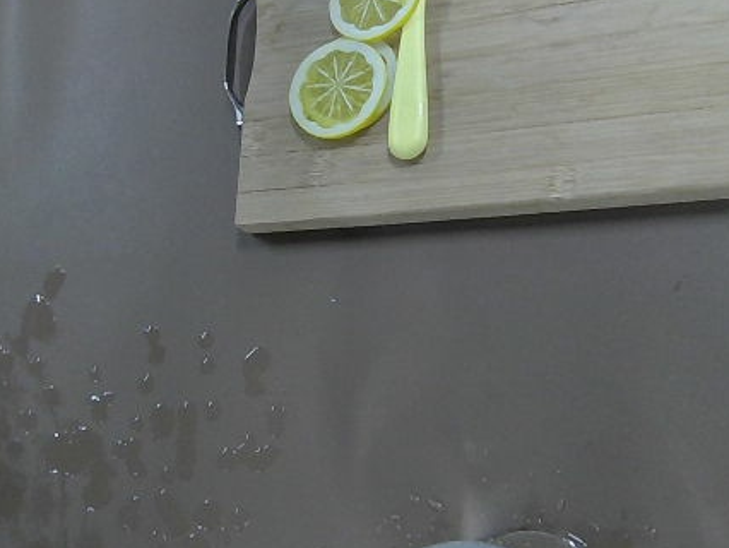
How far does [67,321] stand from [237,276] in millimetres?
123

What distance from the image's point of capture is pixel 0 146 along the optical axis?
0.561 metres

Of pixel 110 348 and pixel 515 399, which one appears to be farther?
pixel 110 348

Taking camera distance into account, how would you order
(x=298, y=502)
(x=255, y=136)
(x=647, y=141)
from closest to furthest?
1. (x=647, y=141)
2. (x=298, y=502)
3. (x=255, y=136)

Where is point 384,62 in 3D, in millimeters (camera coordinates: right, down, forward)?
(11, -117, 438)

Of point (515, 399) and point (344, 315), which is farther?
point (344, 315)

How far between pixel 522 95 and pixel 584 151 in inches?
1.80

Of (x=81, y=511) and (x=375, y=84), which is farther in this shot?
(x=81, y=511)

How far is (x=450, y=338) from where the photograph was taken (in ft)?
1.354

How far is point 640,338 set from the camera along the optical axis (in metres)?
0.380

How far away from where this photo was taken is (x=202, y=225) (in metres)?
0.485

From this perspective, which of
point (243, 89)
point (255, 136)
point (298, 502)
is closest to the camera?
point (298, 502)

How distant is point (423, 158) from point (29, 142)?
29.5 centimetres

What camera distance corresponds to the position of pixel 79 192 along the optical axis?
526 millimetres

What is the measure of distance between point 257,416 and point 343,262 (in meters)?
0.098

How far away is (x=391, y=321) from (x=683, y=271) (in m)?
0.149

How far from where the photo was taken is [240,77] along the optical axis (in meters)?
0.499

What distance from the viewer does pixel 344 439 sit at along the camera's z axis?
1.379 feet

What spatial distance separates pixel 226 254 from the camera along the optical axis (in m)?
0.474

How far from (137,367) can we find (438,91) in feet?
0.788

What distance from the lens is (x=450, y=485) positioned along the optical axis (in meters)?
0.395

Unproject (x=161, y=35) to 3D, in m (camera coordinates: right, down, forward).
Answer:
(-0.136, -0.160, 0.532)

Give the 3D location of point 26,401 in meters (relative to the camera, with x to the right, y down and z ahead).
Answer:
(-0.213, 0.081, 0.501)
